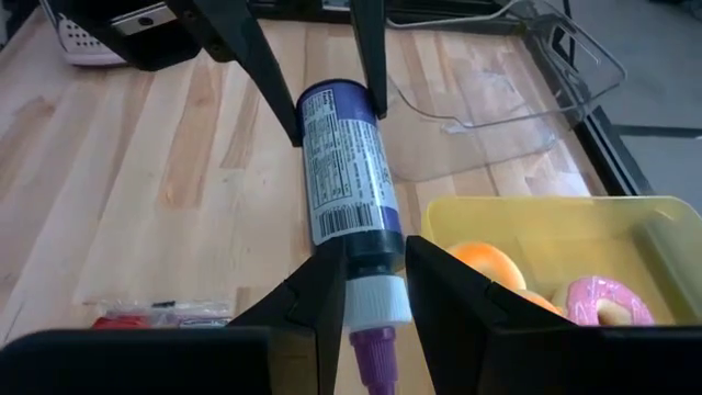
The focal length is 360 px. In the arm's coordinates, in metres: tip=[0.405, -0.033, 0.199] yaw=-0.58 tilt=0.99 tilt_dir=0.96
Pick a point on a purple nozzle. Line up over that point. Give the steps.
Purple nozzle: at (371, 340)
Going straight down, the gripper lands at: (384, 255)
Gap right in the picture ≈ -0.004 m
Gap up in the picture ≈ -0.023 m
Picture right, in the arm's axes = (cos(yaw), sin(yaw)) = (cos(-0.58), sin(-0.58)) = (0.836, -0.548)
Picture up, in the arm's axes = (-sin(yaw), cos(yaw)) = (0.548, 0.836)
Move = gap right · picture right + gap up · picture up = -0.004 · (0.836, -0.548) + (-0.023) · (0.548, 0.836) = (-0.016, -0.017) m
Goal = tip + move = (0.405, -0.033) + (-0.016, -0.017) = (0.389, -0.050) m
Length of the move = √((-0.016)² + (-0.017)²) = 0.023 m
Lined up before the move (within 0.02 m)? 0.023 ≥ 0.02, so no
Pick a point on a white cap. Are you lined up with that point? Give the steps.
White cap: at (376, 308)
Going straight down, the gripper lands at: (384, 255)
Gap right in the picture ≈ -0.002 m
Gap up in the picture ≈ -0.015 m
Picture right, in the arm's axes = (cos(yaw), sin(yaw)) = (cos(-0.58), sin(-0.58)) = (0.836, -0.548)
Picture up, in the arm's axes = (-sin(yaw), cos(yaw)) = (0.548, 0.836)
Move = gap right · picture right + gap up · picture up = -0.002 · (0.836, -0.548) + (-0.015) · (0.548, 0.836) = (-0.010, -0.011) m
Goal = tip + move = (0.405, -0.033) + (-0.010, -0.011) = (0.395, -0.044) m
Length of the move = √((-0.010)² + (-0.011)²) = 0.015 m
Lined up (within 0.02 m)? 0.015 < 0.02, so yes
